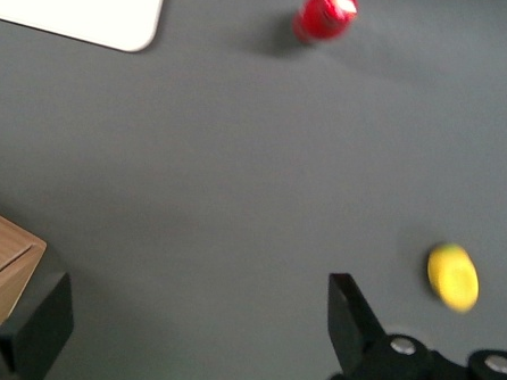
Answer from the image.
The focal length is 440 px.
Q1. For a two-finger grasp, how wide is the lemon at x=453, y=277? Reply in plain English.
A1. Around 6.2 centimetres, I'd say.

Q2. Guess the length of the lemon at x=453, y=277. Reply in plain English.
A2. About 9.1 centimetres.

